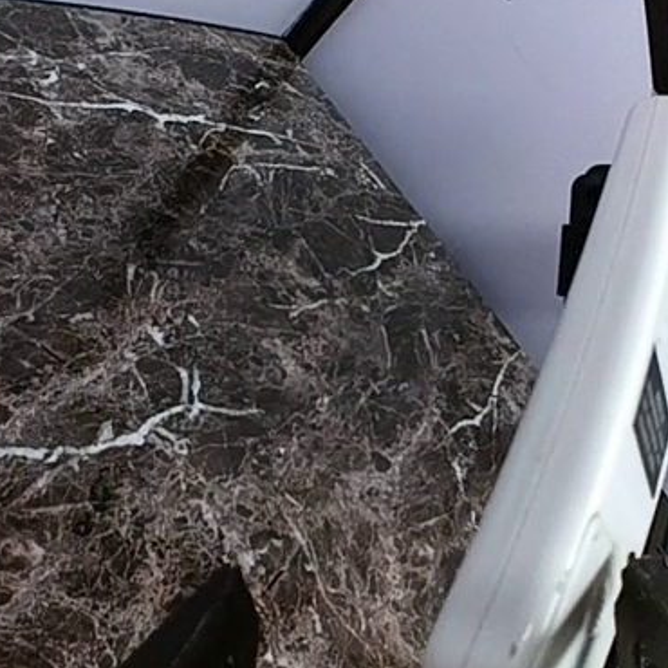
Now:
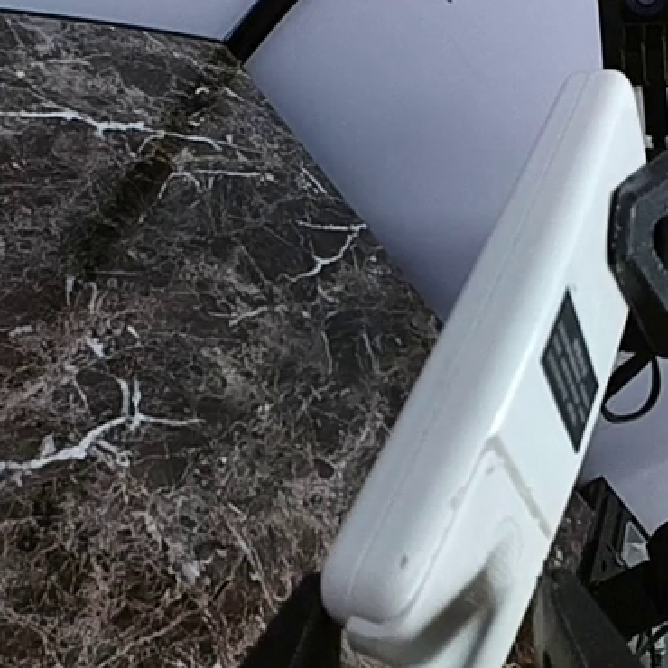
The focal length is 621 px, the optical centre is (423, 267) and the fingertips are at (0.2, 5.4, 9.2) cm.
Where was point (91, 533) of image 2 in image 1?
[147, 519]
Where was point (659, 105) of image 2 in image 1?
out of view
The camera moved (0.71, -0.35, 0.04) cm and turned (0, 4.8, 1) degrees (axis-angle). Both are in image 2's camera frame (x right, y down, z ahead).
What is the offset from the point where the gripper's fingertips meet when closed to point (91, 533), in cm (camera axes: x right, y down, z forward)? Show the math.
In image 1: (147, 519)
Lens distortion: too large to triangulate
Estimated depth: about 24.9 cm
Right of the camera: about -15.9 cm
Down from the camera: about 12.7 cm
From the fingertips = (right, down, depth) - fingertips = (-15.9, 12.7, 24.9) - (0.2, 5.4, 9.2) = (-16.1, 7.3, 15.7) cm
Between the fingers? no
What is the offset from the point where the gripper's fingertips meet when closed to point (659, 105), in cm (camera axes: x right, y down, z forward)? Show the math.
In image 1: out of view, so can't triangulate
Estimated depth: about 20.1 cm
Right of the camera: about 8.2 cm
Down from the camera: about -5.7 cm
From the fingertips = (right, down, depth) - fingertips = (8.2, -5.7, 20.1) - (0.2, 5.4, 9.2) = (8.0, -11.1, 10.9) cm
Between the fingers? no
